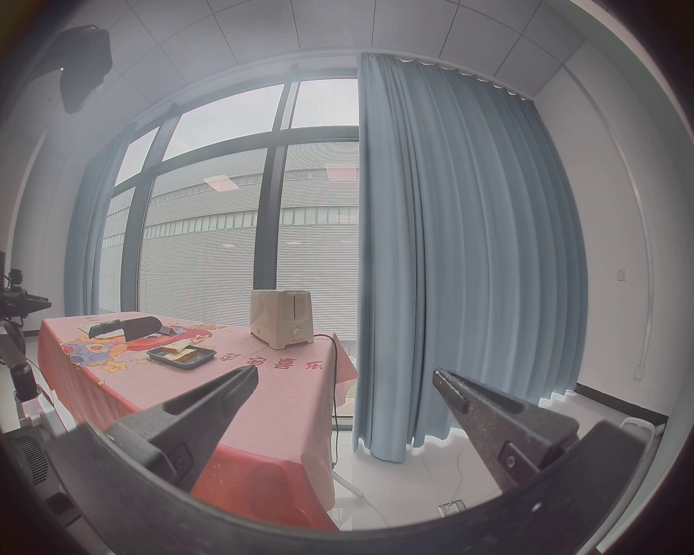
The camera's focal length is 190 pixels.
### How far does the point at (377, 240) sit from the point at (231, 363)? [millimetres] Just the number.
742

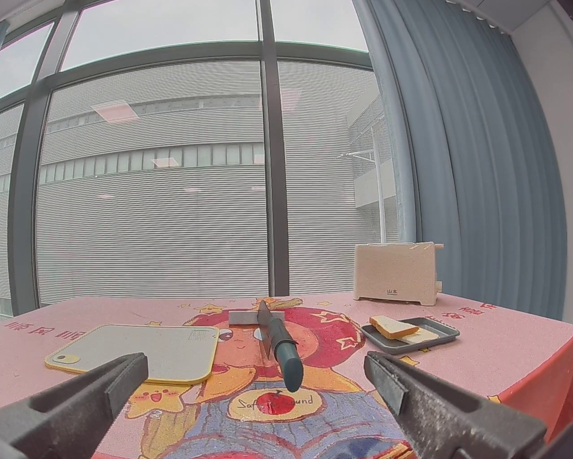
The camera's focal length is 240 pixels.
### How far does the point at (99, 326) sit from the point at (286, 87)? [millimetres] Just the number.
1288

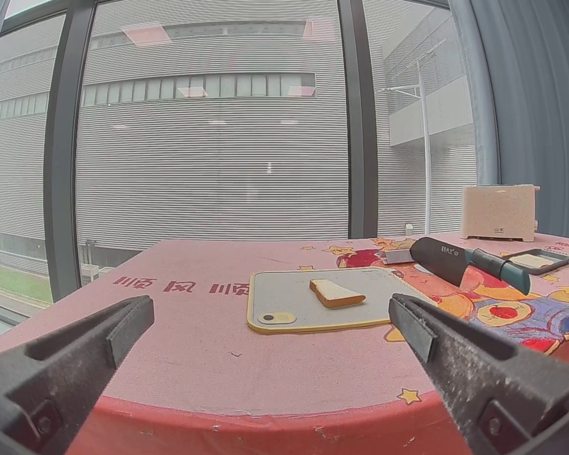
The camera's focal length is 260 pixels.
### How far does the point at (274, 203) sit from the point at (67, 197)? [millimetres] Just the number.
1011

